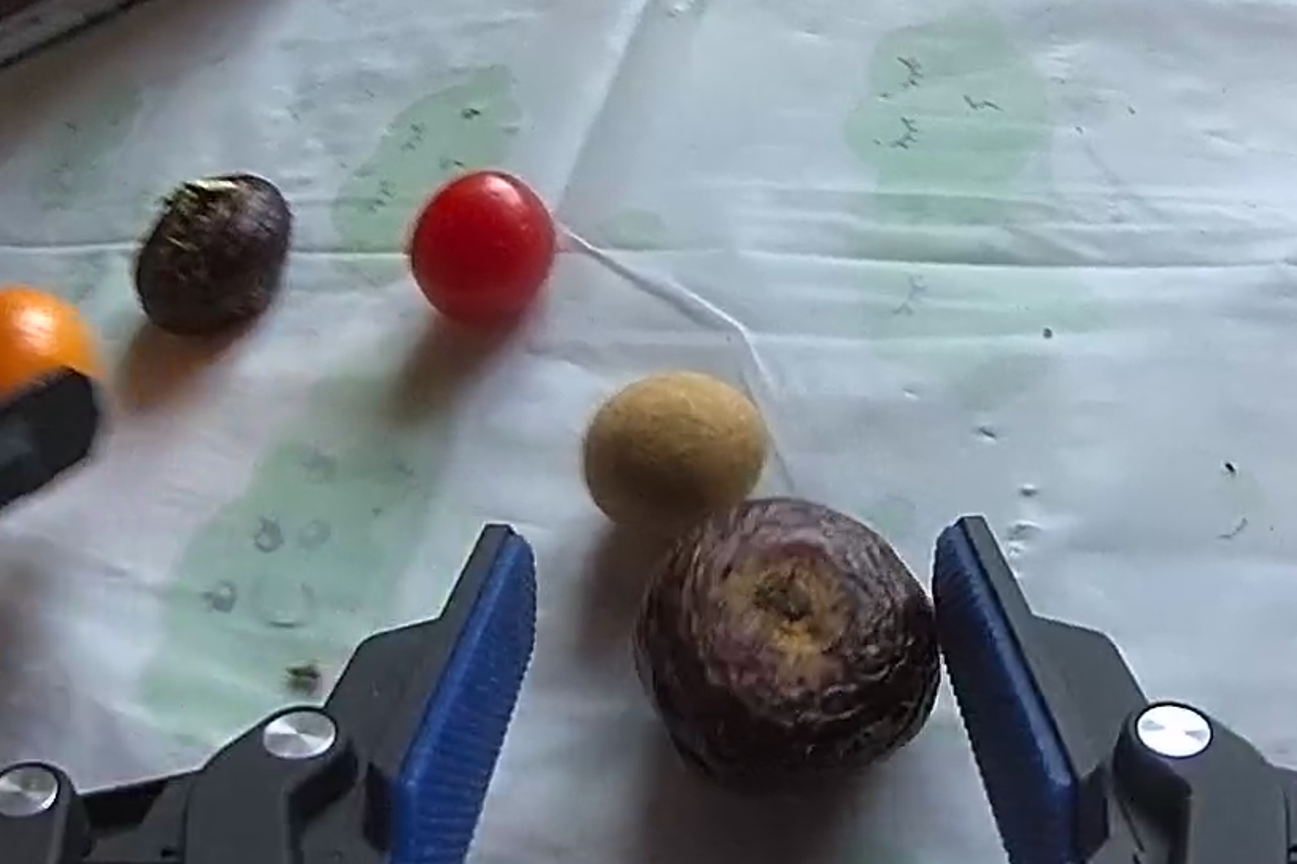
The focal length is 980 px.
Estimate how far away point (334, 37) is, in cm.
28.2
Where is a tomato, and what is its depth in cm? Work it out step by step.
Pixel: (481, 248)
Endpoints: (424, 298), (545, 203)
Apparent span = sqrt((545 - 424)^2 + (298 - 203)^2) = 154 px
Actual span ≈ 3.0 cm
Distance from the camera = focal length * actual span / apparent span = 980 * 3.0 / 154 = 19.1 cm
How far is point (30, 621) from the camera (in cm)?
15.3
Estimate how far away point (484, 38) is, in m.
0.262
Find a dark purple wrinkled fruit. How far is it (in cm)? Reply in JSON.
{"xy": [788, 640], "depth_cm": 10.7}
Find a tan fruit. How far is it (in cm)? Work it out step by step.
Pixel: (675, 447)
Endpoints: (593, 500), (752, 401)
Apparent span = sqrt((752 - 593)^2 + (500 - 401)^2) = 187 px
Actual span ≈ 2.8 cm
Distance from the camera = focal length * actual span / apparent span = 980 * 2.8 / 187 = 14.7 cm
